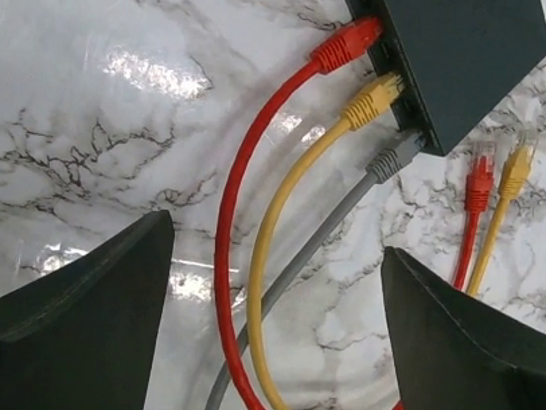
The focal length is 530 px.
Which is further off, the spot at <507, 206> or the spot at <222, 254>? The spot at <507, 206> is deeper.
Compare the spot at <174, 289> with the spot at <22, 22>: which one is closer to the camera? The spot at <22, 22> is nearer.
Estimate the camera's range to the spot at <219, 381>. Around 241 millimeters.
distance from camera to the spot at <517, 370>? It's 65 millimeters away.
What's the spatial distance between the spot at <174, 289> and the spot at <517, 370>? It's about 176 millimeters.
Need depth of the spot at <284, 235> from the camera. 249 millimeters, roughly.
